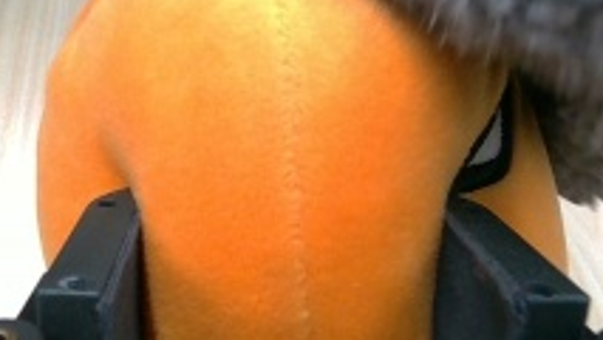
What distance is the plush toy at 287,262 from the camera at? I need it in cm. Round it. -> 8 centimeters from the camera.
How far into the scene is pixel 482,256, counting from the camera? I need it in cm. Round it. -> Approximately 8 centimeters.
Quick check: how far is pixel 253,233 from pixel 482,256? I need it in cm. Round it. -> approx 3 centimeters
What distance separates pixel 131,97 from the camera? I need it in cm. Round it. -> I'd estimate 8 centimeters.
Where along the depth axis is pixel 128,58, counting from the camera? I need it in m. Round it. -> Maybe 0.08 meters.
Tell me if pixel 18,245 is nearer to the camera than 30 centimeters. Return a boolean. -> true
